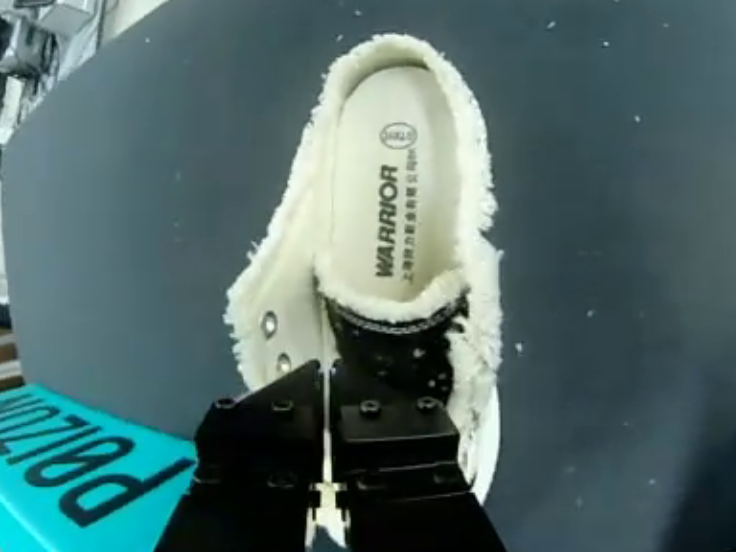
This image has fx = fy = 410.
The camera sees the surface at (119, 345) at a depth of 29.9 centimetres.
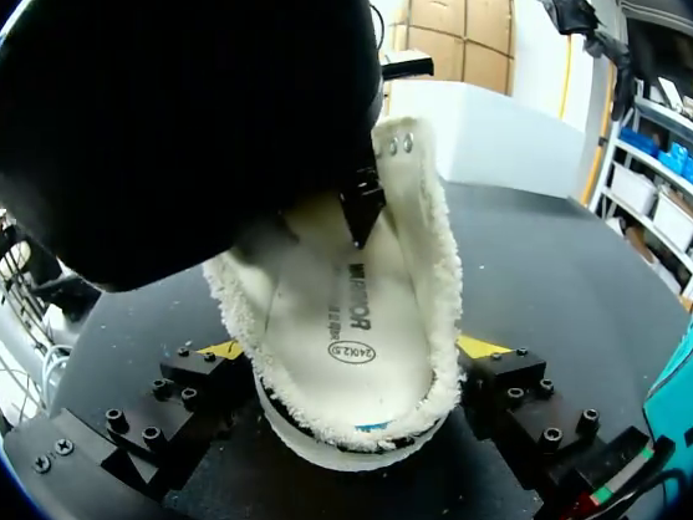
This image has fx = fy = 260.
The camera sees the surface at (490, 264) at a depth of 19.0 centimetres.
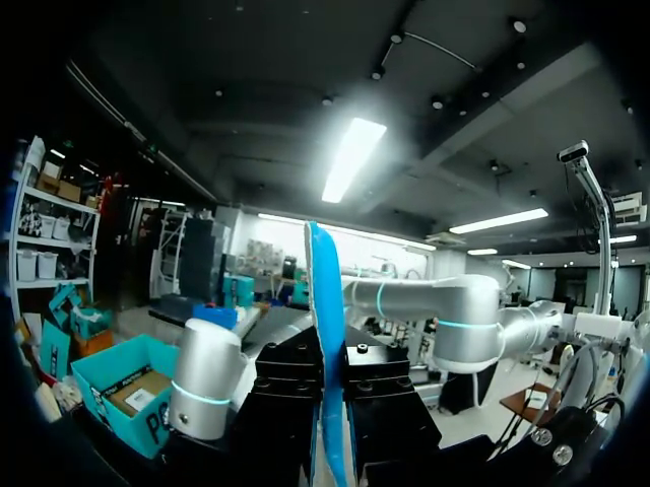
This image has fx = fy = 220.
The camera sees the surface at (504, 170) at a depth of 224.3 centimetres.
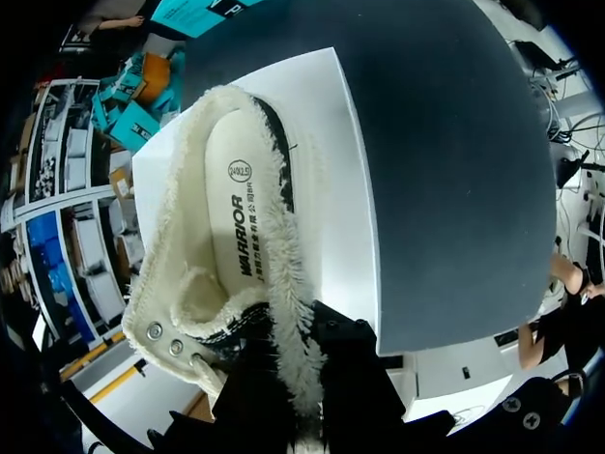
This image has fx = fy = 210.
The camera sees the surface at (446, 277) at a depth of 23.3 centimetres.
